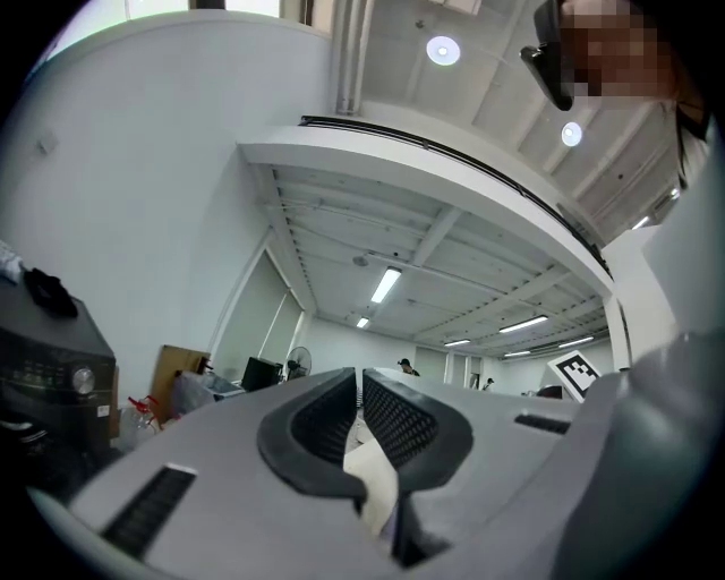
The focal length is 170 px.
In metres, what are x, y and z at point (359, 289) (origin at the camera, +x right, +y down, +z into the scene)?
(-0.042, 0.078, 3.639)

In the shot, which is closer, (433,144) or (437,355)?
(433,144)

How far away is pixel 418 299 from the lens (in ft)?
11.204

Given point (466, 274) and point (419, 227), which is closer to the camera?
point (419, 227)

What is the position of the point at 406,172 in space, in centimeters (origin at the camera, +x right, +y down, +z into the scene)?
(32.5, -82.8, 109.2)

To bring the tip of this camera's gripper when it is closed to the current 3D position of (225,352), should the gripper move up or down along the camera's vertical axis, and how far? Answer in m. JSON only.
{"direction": "down", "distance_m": 0.864}

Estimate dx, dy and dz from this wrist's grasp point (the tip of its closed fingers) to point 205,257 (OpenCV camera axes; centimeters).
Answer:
(-135.0, -29.5, 104.5)

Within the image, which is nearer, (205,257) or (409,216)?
(205,257)

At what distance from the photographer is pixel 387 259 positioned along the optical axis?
2.168 meters

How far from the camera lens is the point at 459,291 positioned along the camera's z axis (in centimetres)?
279.9

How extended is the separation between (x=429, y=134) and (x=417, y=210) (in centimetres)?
119.4

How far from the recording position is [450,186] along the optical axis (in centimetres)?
108.5

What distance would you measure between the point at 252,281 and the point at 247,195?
1231 mm

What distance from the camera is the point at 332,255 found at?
2730 millimetres

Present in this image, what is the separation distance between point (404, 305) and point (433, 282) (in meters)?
1.195

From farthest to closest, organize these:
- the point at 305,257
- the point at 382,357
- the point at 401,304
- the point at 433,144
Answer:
1. the point at 382,357
2. the point at 401,304
3. the point at 305,257
4. the point at 433,144

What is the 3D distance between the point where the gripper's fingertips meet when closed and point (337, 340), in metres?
5.215

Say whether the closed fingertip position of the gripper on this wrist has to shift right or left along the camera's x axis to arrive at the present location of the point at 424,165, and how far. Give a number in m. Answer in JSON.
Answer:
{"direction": "right", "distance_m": 0.457}

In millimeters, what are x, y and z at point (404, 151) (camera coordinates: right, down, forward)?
(347, -1077, 1132)

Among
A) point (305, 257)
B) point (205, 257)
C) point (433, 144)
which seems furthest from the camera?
point (305, 257)

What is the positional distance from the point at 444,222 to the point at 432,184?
17.50 inches

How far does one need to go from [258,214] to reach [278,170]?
0.554 metres

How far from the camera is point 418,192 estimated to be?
1197 millimetres

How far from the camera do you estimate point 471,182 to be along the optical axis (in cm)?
108.5

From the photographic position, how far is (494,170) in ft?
5.620

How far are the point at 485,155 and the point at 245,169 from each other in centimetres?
287.9

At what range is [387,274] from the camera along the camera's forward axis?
2228mm
